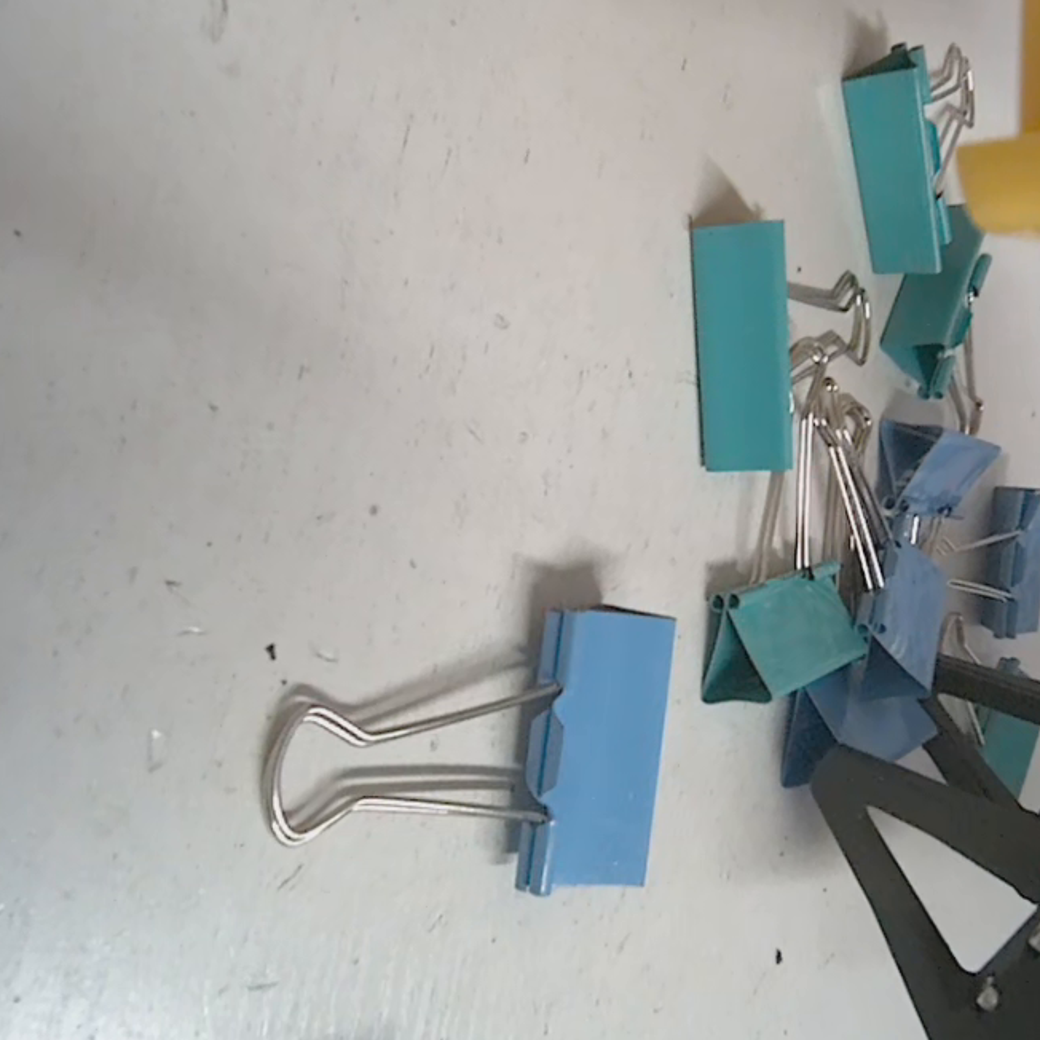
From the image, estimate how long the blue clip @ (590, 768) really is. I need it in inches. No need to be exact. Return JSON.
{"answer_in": 2}
